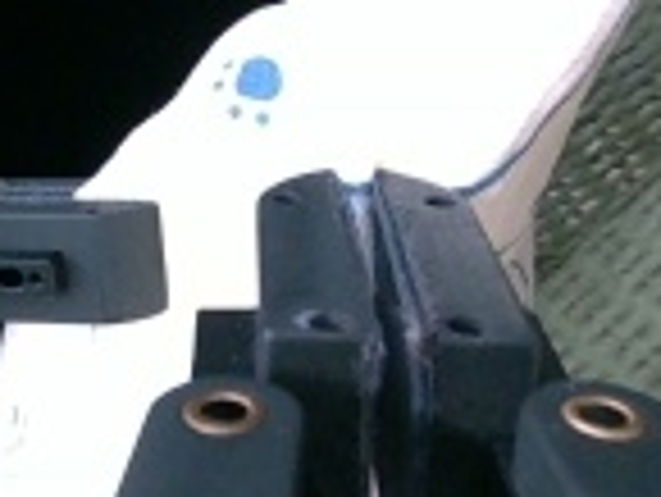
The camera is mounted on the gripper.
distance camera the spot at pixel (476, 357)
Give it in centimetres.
About 7.8cm.
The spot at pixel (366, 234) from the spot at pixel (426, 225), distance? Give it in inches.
About 0.5in.
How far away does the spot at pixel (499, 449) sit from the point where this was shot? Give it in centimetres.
About 7.8cm.
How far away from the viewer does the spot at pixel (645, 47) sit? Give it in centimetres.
About 40.4cm.
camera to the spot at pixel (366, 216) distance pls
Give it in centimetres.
About 11.9cm.
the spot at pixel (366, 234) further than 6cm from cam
Yes.
